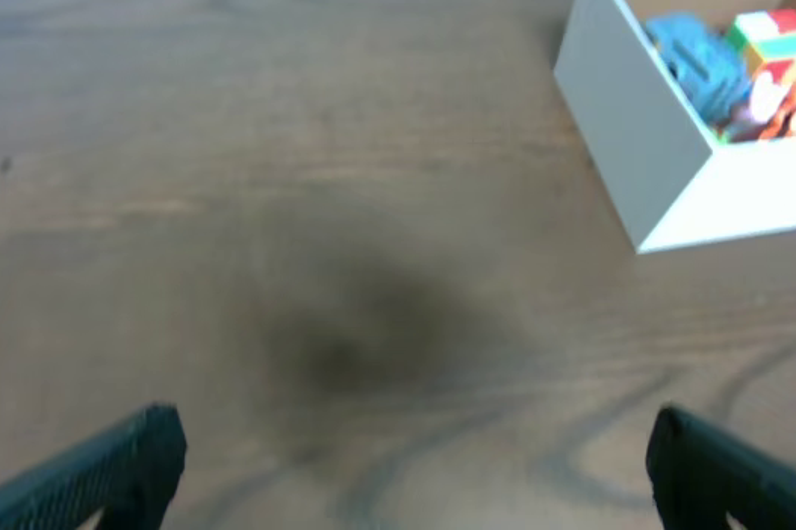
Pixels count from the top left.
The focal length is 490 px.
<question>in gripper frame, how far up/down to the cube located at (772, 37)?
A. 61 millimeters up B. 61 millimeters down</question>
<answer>A</answer>
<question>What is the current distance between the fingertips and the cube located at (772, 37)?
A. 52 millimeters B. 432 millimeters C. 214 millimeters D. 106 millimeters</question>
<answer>B</answer>
